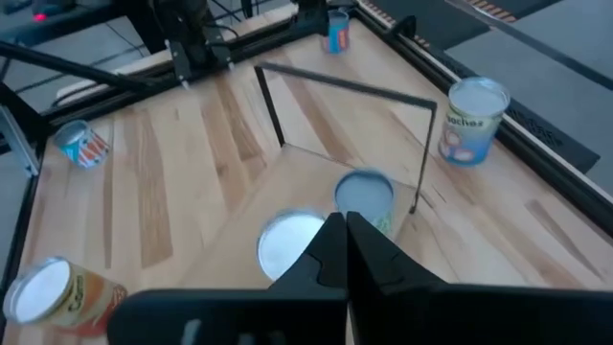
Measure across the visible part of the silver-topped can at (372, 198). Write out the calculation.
True size: about 6.3 cm
Endpoints: (338, 182), (393, 208)
Size in pixels = sqrt((393 - 338)^2 + (208 - 182)^2) = 61 px
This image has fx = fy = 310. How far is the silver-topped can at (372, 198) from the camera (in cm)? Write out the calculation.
Depth = focal length * true size / size in pixels = 310 * 6.3 / 61 = 32.0 cm
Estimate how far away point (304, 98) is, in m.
0.592
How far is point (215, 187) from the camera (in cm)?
49.3
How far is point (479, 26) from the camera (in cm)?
236.7
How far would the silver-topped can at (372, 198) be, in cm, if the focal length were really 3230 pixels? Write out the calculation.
Depth = focal length * true size / size in pixels = 3230 * 6.3 / 61 = 333.6 cm
